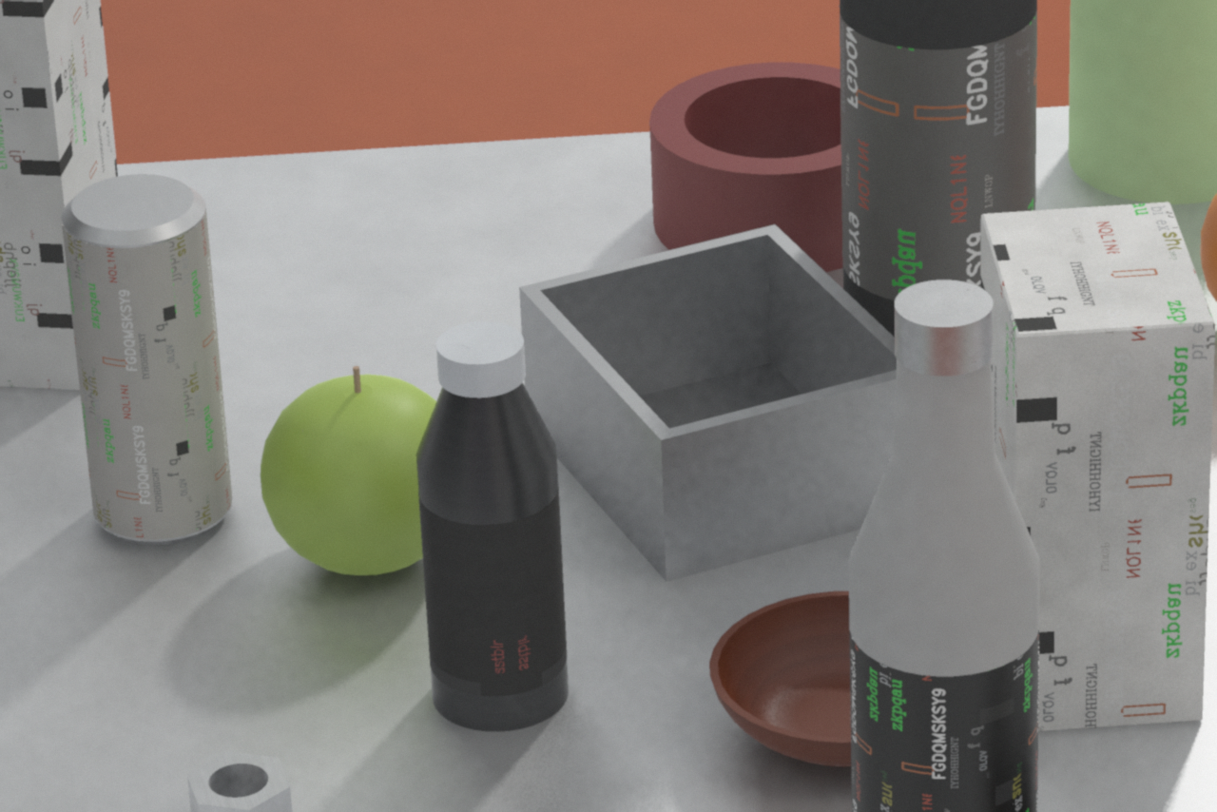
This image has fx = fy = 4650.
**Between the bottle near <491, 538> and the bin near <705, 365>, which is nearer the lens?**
the bottle

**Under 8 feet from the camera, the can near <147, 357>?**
yes

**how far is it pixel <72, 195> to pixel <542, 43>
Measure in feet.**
5.8 feet

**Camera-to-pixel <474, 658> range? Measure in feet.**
5.3 feet

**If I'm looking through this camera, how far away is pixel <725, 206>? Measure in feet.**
6.3 feet

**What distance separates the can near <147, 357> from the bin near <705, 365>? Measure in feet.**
0.8 feet

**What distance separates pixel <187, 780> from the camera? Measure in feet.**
5.2 feet

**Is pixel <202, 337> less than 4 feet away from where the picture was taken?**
no

